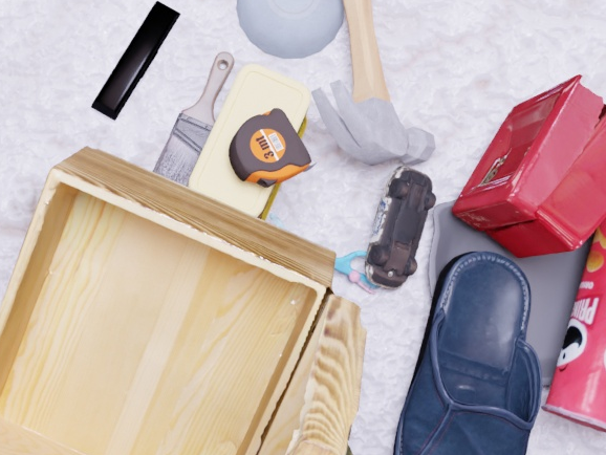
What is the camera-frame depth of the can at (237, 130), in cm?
85.7
